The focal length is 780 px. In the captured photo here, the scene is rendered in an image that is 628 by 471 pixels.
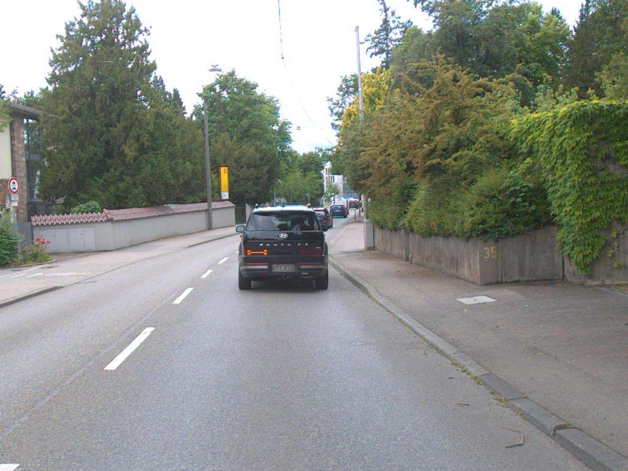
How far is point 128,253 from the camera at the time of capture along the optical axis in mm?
34576

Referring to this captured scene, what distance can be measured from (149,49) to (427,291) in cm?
3587

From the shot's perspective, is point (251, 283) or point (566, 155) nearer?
point (566, 155)

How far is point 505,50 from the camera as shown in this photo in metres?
62.7

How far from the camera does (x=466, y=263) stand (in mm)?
15638

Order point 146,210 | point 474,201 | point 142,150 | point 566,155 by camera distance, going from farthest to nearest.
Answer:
point 142,150
point 146,210
point 474,201
point 566,155

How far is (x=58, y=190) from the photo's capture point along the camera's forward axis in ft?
148

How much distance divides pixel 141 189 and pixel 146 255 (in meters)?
11.7

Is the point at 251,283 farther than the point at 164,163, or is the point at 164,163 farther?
the point at 164,163

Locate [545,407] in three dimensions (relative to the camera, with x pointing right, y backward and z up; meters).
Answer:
(1.82, -6.18, -1.28)

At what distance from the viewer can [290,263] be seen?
15.2 metres

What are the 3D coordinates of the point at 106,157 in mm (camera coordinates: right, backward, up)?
(-12370, -45788, 4433)

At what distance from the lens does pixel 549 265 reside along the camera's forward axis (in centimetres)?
1431

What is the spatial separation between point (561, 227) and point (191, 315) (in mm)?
6909

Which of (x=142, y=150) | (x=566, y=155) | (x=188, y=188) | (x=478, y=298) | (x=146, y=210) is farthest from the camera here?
(x=188, y=188)

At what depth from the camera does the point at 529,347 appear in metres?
8.48

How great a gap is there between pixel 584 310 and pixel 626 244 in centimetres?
319

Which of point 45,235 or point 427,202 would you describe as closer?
point 427,202

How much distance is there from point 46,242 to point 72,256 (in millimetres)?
3535

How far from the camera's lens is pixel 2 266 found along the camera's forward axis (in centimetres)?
2788

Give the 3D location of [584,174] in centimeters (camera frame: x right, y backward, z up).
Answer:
(444, -1288, 96)

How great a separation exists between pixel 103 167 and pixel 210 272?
2593 cm

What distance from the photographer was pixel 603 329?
905 centimetres
